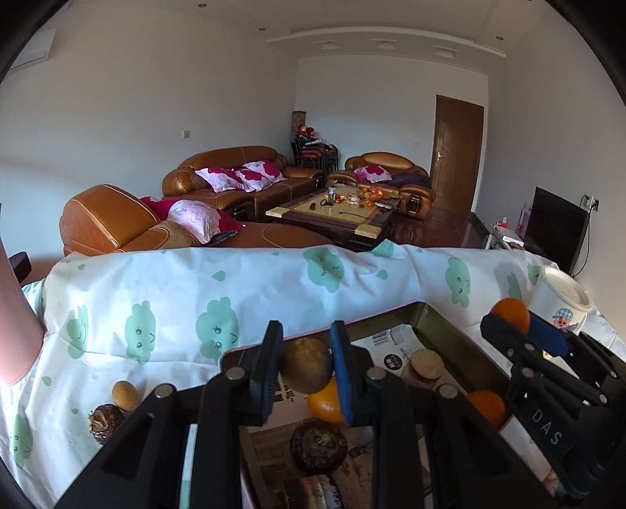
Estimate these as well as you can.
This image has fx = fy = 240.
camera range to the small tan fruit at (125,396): 0.133 metres
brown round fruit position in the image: (306,365)
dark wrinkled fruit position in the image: (319,446)
